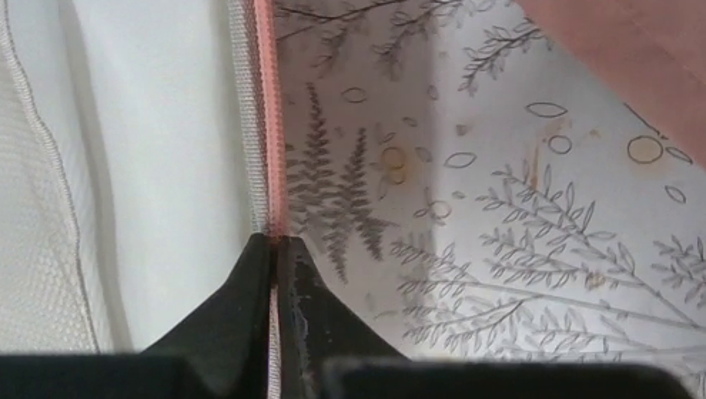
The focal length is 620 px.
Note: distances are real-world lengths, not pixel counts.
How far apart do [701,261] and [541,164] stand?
0.049m

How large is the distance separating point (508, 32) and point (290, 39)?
8.3 centimetres

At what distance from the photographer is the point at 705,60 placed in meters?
0.163

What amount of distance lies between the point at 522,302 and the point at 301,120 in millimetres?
103

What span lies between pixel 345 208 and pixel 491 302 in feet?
0.203

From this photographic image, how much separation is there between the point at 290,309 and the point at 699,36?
5.08 inches

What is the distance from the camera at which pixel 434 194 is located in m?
0.217

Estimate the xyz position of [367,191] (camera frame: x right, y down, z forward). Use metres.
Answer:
(0.004, -0.003, 0.231)

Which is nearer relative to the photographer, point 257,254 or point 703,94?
point 257,254

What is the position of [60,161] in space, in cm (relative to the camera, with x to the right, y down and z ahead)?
(-11.2, -1.4, 22.5)

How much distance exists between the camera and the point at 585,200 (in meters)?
0.192

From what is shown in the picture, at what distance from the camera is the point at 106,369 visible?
0.032 m

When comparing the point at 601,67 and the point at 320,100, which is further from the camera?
the point at 320,100

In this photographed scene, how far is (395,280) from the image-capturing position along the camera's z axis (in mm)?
233

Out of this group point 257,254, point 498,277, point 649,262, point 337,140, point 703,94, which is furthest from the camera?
point 337,140

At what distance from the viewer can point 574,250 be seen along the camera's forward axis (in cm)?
19.7

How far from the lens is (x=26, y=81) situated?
0.225 metres

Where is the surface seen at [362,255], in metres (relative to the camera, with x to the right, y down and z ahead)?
(0.003, 0.021, 0.237)

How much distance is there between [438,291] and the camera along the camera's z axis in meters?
0.224

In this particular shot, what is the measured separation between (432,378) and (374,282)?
0.205 meters

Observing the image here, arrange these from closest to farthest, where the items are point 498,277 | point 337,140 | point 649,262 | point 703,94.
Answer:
point 703,94, point 649,262, point 498,277, point 337,140

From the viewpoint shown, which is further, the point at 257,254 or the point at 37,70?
the point at 37,70

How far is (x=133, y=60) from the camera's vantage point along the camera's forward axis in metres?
0.201
